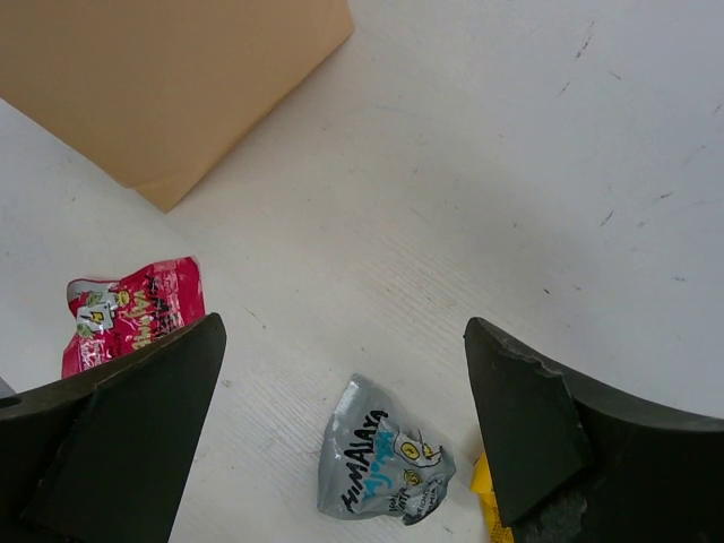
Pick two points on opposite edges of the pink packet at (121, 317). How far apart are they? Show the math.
Physical size: about 8.9 cm
Endpoints: (77, 327), (202, 300)
Size in pixels = sqrt((202 - 77)^2 + (327 - 300)^2) = 128 px
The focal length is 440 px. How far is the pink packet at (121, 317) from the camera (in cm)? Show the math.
Depth = focal length * physical size / size in pixels = 440 * 8.9 / 128 = 30.6 cm
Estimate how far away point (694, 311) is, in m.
0.301
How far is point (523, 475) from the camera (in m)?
0.098
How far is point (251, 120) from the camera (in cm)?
32.0
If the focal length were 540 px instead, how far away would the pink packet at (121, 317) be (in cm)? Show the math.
Depth = focal length * physical size / size in pixels = 540 * 8.9 / 128 = 37.5 cm
